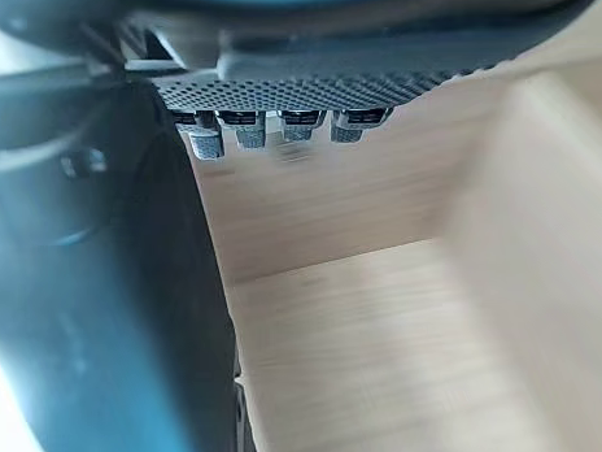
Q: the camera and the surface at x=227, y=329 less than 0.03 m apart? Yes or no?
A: No
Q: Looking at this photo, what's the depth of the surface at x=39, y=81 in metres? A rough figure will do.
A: Around 0.05 m
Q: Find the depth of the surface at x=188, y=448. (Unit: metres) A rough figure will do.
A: Around 0.07 m
